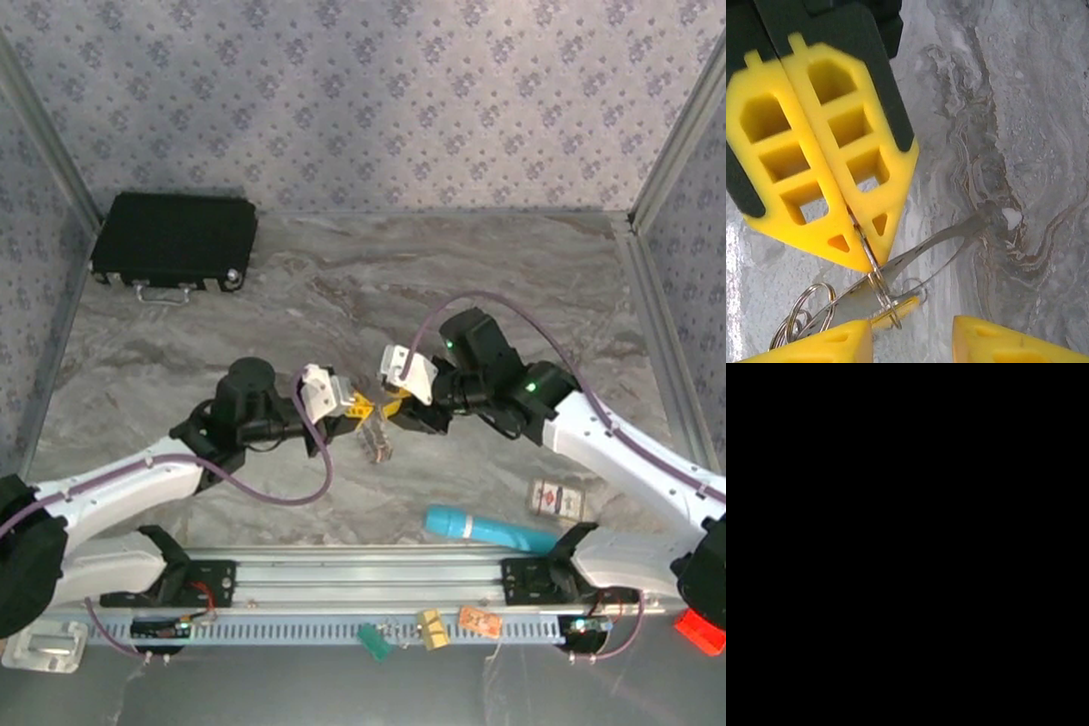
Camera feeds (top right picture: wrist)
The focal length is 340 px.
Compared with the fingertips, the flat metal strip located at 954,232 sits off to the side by 3.9 centimeters right.
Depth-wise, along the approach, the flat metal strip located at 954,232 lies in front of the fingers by 19.4 centimeters.
